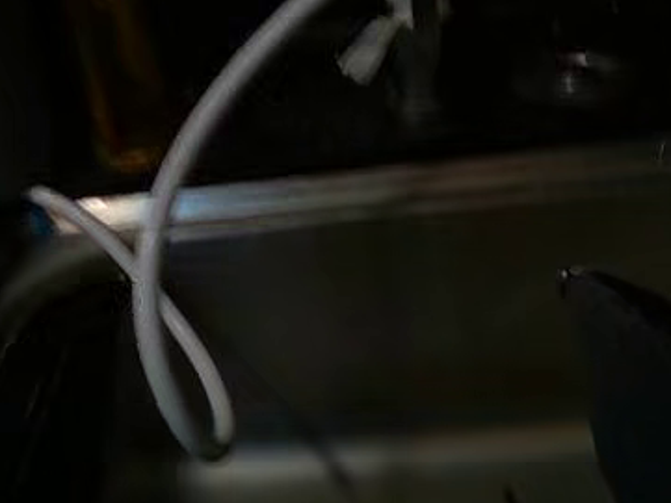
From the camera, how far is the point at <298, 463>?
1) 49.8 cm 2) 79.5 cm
1
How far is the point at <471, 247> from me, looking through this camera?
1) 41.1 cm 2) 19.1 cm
1
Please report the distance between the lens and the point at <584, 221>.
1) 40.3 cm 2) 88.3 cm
1
